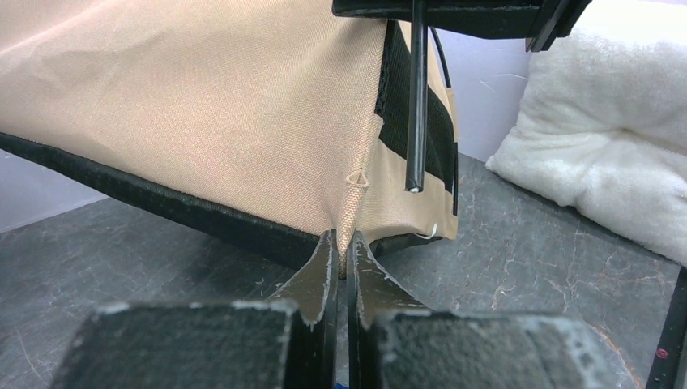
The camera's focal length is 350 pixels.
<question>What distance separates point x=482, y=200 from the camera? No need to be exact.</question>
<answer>60 cm</answer>
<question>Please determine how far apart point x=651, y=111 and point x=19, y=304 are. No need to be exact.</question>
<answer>82 cm</answer>
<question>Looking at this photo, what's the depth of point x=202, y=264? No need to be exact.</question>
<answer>46 cm</answer>
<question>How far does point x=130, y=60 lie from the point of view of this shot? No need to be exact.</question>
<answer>22 cm</answer>
